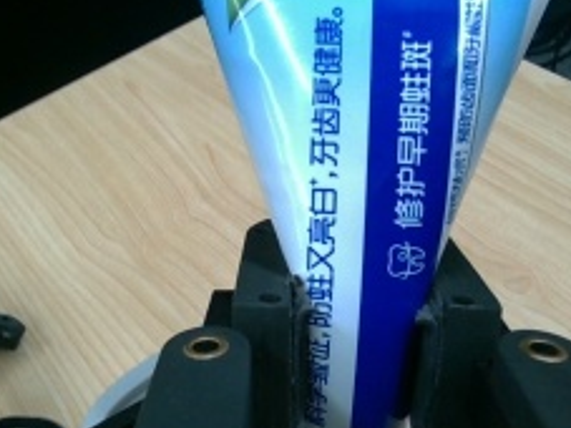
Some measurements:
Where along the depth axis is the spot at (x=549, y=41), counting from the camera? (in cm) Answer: 150.3 cm
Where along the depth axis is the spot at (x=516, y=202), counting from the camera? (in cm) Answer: 33.7 cm
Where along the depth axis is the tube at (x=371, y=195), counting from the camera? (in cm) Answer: 6.9 cm
